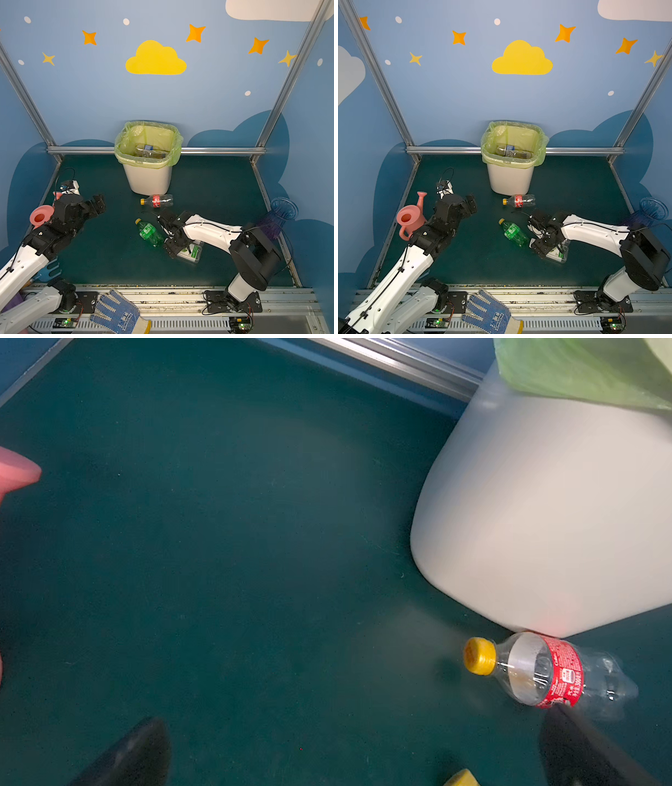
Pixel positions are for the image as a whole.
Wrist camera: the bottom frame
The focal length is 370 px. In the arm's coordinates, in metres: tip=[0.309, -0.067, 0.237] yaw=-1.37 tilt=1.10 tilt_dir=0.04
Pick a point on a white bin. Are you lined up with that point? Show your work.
White bin: pixel (569, 524)
Where the gripper would land if lowered vertically: (249, 765)
Offset right in the picture ≈ 0.178 m
Offset up in the picture ≈ 0.122 m
Picture right, in the arm's axes = (cos(yaw), sin(yaw)) = (cos(-1.37), sin(-1.37)) = (0.199, -0.980)
Picture up, in the arm's axes = (-sin(yaw), cos(yaw)) = (0.980, 0.199)
Move = offset right × picture right + offset up × picture up = 0.178 × (0.199, -0.980) + 0.122 × (0.980, 0.199) = (0.155, -0.150) m
New position = tip + move = (0.309, -0.067) + (0.155, -0.150) = (0.464, -0.217) m
Distance to move = √(0.155² + (-0.150)²) = 0.216 m
Lined up (within 0.02 m)? 0.216 ≥ 0.02, so no
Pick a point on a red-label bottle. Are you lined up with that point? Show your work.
Red-label bottle: pixel (550, 675)
Where the gripper would land if lowered vertically: (249, 765)
Offset right in the picture ≈ 0.240 m
Offset up in the picture ≈ 0.059 m
Picture right, in the arm's axes = (cos(yaw), sin(yaw)) = (cos(-1.37), sin(-1.37)) = (0.199, -0.980)
Picture up, in the arm's axes = (-sin(yaw), cos(yaw)) = (0.980, 0.199)
Move = offset right × picture right + offset up × picture up = 0.240 × (0.199, -0.980) + 0.059 × (0.980, 0.199) = (0.106, -0.223) m
New position = tip + move = (0.309, -0.067) + (0.106, -0.223) = (0.415, -0.290) m
Distance to move = √(0.106² + (-0.223)²) = 0.247 m
Lined up (within 0.02 m)? 0.247 ≥ 0.02, so no
